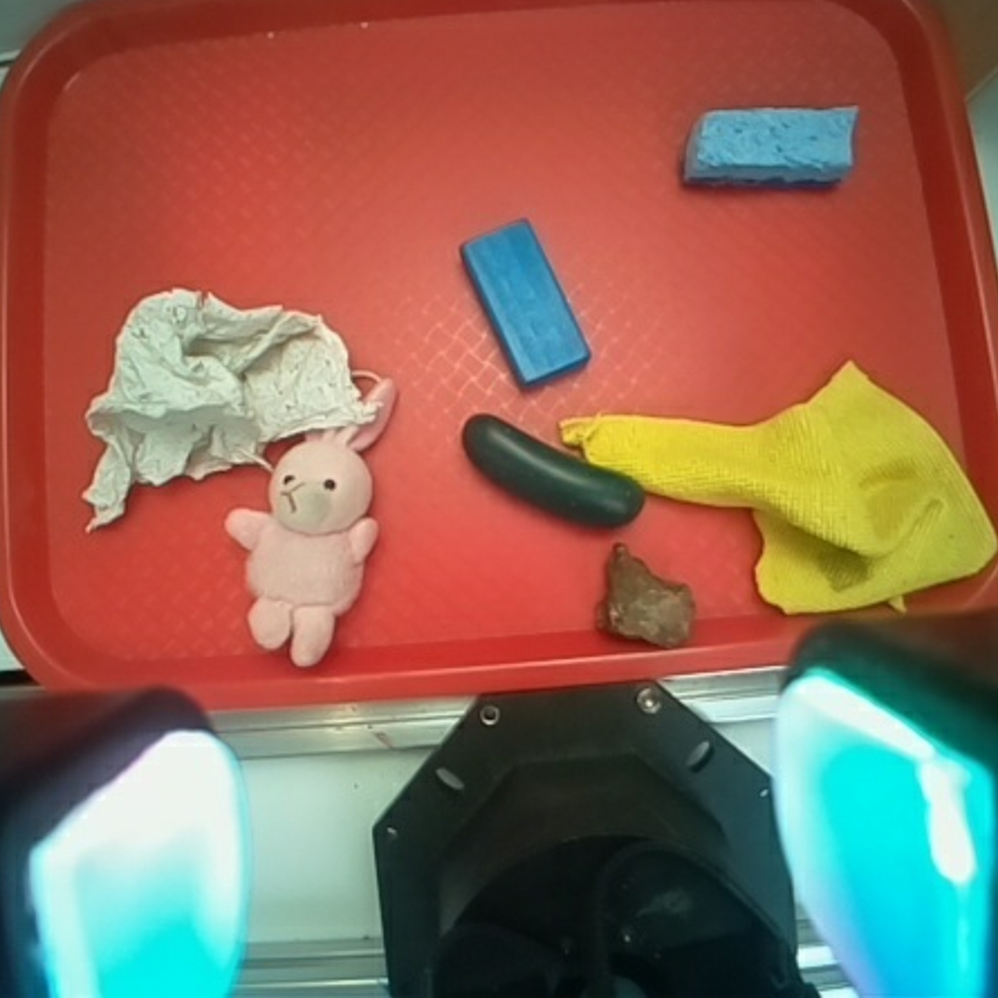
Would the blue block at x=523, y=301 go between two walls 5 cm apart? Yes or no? yes
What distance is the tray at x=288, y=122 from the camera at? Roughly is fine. Estimated at 30 cm.
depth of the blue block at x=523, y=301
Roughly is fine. Its depth is about 28 cm.
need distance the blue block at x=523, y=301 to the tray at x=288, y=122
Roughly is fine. Estimated: 13 cm.
